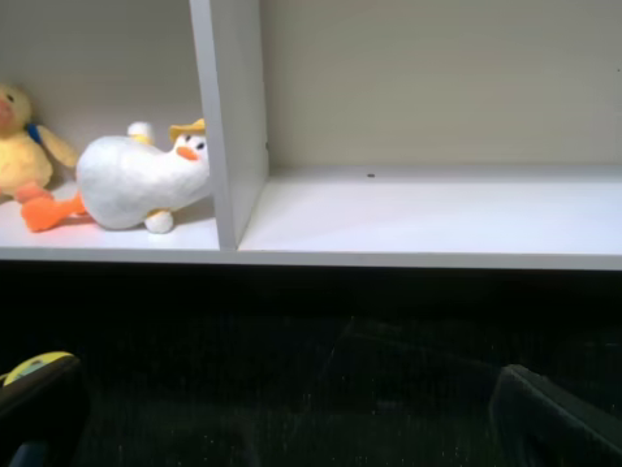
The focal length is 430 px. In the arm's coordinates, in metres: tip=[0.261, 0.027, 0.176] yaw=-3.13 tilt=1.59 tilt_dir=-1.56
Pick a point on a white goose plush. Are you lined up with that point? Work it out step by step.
White goose plush: pixel (143, 180)
Where the gripper would land if lowered straight down: below the picture
Gap right in the picture ≈ -0.119 m
Gap up in the picture ≈ 0.235 m
Picture right, in the arm's axes = (cos(yaw), sin(yaw)) = (cos(-3.13), sin(-3.13)) = (-1.000, -0.012)
Picture up, in the arm's axes = (-sin(yaw), cos(yaw)) = (0.012, -1.000)
Move = gap right · picture right + gap up · picture up = -0.119 · (-1.000, -0.012) + 0.235 · (0.012, -1.000) = (0.122, -0.234) m
Goal = tip + move = (0.261, 0.027) + (0.122, -0.234) = (0.383, -0.207) m
Length of the move = √(0.122² + (-0.234)²) = 0.264 m
Lined up (within 0.02 m)? 0.264 ≥ 0.02, so no
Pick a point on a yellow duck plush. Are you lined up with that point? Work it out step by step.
Yellow duck plush: pixel (0, 146)
Where the gripper would land if lowered straight down: below the picture
Gap right in the picture ≈ -0.277 m
Gap up in the picture ≈ 0.312 m
Picture right, in the arm's axes = (cos(yaw), sin(yaw)) = (cos(-3.13), sin(-3.13)) = (-1.000, -0.012)
Picture up, in the arm's axes = (-sin(yaw), cos(yaw)) = (0.012, -1.000)
Move = gap right · picture right + gap up · picture up = -0.277 · (-1.000, -0.012) + 0.312 · (0.012, -1.000) = (0.281, -0.309) m
Goal = tip + move = (0.261, 0.027) + (0.281, -0.309) = (0.542, -0.282) m
Length of the move = √(0.281² + (-0.309)²) = 0.418 m
Lined up (within 0.02 m)? 0.418 ≥ 0.02, so no
